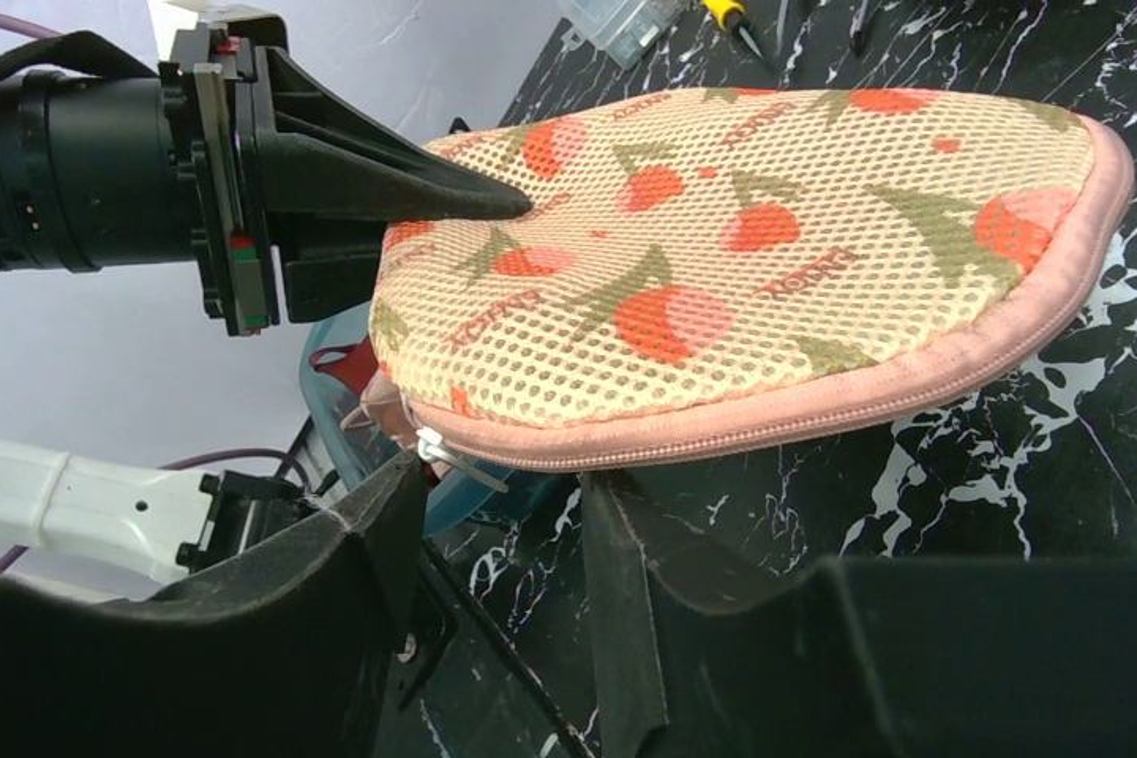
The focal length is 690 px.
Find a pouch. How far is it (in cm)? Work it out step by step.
Location: (791, 259)
Edge pixels: (372, 309), (1116, 226)
Span in the image = √((1116 − 372)² + (309 − 226)²) = 749 px
Actual span ≈ 14.6 cm
Depth = focal length × actual span / span in the image = 690 × 14.6 / 749 = 13.4 cm
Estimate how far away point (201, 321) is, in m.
0.69
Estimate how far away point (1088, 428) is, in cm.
23.5
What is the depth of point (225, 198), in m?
0.19
